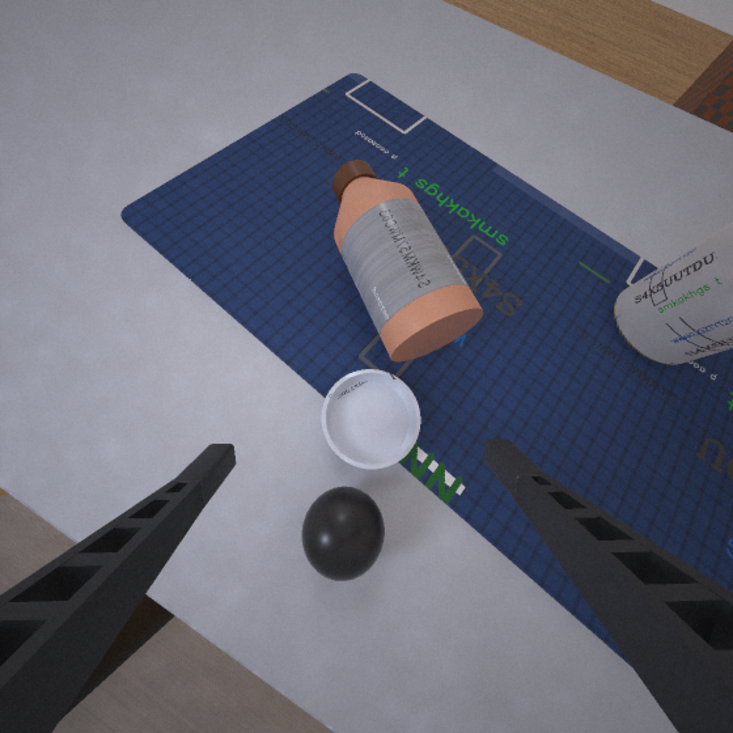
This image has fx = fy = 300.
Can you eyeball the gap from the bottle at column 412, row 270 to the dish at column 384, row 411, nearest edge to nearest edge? 0.008 m
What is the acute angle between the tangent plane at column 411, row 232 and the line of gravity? 87°
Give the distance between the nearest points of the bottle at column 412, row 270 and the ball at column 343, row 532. 0.072 m
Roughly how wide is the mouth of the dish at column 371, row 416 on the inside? 0.052 m
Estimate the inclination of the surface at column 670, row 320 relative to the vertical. 0°
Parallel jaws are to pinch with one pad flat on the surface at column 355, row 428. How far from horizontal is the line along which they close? 90°
